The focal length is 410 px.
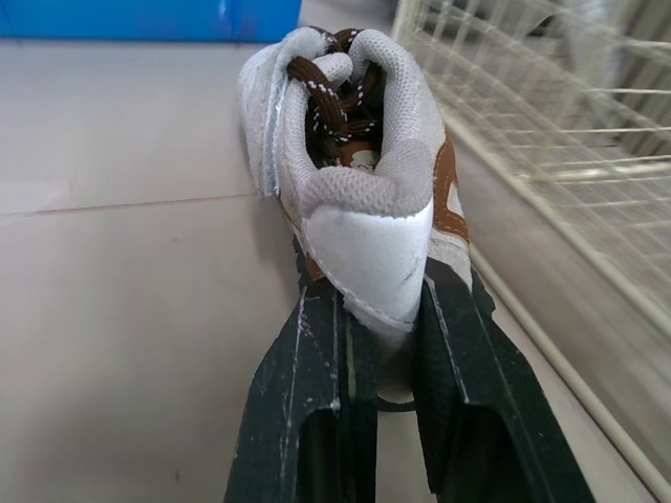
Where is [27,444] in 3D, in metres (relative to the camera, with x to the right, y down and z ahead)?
(-0.069, 0.043, 0.090)

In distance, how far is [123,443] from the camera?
9.3cm

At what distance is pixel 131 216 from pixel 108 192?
0.051 feet

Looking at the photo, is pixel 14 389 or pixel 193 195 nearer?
pixel 14 389

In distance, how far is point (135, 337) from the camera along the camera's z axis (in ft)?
0.367

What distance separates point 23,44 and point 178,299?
0.611ft

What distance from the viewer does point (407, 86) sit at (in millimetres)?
92

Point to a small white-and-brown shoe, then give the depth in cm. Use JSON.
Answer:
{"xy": [356, 157], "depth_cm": 9.8}

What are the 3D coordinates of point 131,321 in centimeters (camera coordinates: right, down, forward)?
(-5.8, 2.0, 11.5)

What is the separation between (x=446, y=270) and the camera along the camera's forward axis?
0.075m

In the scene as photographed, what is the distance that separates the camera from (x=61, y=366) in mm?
103

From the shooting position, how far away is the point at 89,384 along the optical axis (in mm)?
102

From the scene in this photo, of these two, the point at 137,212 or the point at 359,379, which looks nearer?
the point at 359,379

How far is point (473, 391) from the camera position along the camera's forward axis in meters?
0.058

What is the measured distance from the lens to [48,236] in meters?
0.130

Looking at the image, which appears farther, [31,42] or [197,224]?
[31,42]

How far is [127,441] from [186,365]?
22mm

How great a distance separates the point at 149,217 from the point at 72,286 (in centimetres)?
3.5
